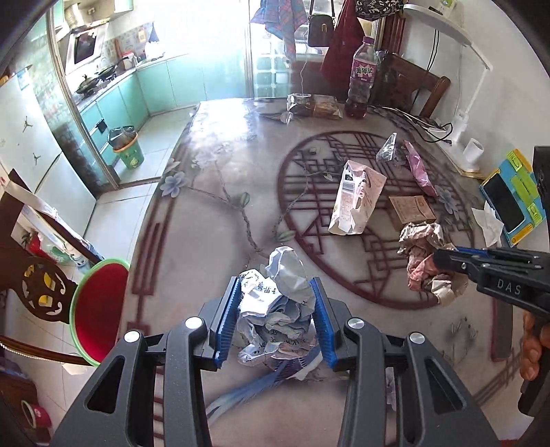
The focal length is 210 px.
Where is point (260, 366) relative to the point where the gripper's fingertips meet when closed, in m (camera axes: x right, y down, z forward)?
(-0.017, 0.120, 0.076)

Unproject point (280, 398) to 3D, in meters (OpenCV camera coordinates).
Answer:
(0.005, 0.189, 0.184)

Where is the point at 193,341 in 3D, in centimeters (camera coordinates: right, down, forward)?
(-3.1, 4.2, 6.8)

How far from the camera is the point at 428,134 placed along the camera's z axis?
0.50 metres

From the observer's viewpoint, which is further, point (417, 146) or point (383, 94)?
point (383, 94)

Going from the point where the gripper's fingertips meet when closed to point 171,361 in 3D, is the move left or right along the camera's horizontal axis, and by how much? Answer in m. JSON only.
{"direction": "left", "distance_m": 0.034}

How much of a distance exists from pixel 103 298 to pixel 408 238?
2.010ft

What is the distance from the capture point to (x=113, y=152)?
1467mm

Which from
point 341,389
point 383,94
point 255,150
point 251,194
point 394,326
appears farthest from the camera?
point 383,94

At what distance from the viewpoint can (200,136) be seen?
0.45 m

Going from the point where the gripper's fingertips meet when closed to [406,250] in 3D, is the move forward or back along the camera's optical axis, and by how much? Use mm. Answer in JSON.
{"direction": "forward", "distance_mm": 58}

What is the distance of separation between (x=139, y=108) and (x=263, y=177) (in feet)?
8.65

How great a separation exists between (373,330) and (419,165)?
0.42 meters

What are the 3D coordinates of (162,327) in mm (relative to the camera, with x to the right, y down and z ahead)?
(-147, 124, 225)

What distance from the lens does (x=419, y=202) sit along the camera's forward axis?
12.38 inches

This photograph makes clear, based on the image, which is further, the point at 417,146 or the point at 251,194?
the point at 417,146

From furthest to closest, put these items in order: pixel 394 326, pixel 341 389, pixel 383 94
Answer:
pixel 383 94, pixel 394 326, pixel 341 389

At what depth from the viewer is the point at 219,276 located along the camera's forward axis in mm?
267

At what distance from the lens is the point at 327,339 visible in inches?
2.94

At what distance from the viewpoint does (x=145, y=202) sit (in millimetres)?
1326

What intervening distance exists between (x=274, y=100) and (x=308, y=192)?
15.55 inches

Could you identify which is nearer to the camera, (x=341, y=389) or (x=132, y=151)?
(x=341, y=389)

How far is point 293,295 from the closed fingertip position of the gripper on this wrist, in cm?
4.1

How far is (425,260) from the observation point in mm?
160

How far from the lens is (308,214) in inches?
12.64

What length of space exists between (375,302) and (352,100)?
50.7 centimetres

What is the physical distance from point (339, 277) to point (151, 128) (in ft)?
8.58
